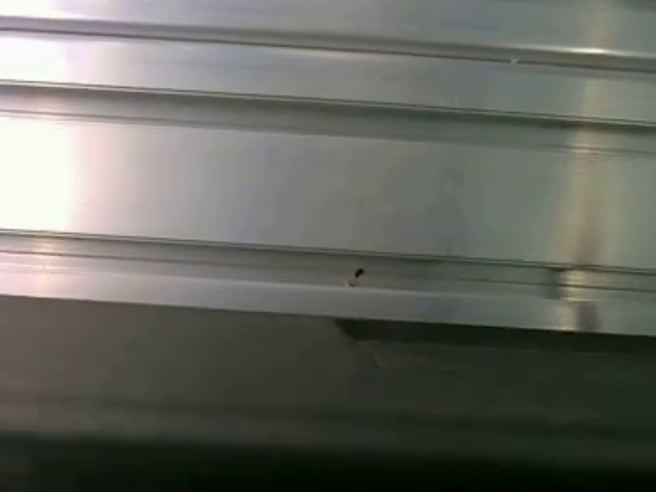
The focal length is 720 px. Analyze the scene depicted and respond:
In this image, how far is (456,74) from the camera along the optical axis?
0.201 metres

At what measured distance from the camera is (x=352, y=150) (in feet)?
0.679

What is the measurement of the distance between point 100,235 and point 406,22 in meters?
0.104

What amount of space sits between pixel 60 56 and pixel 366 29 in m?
0.084

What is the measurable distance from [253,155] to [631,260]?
0.115 metres

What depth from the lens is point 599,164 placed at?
210 millimetres

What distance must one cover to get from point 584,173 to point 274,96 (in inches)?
3.64

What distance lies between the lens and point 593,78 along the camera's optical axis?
203mm

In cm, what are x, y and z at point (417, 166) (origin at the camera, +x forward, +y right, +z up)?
(20.9, 2.6, 2.3)

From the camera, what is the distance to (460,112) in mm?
205

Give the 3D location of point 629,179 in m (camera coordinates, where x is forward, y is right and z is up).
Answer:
(0.210, 0.088, 0.019)

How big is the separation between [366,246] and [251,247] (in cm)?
3.4

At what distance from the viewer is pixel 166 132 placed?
0.672 feet

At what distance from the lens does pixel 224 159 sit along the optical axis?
0.206m

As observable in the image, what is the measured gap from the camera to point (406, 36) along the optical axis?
19.7cm

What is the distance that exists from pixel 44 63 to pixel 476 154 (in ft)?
0.404

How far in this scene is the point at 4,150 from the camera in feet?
0.667

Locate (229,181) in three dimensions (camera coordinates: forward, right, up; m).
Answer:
(0.207, -0.028, 0.018)
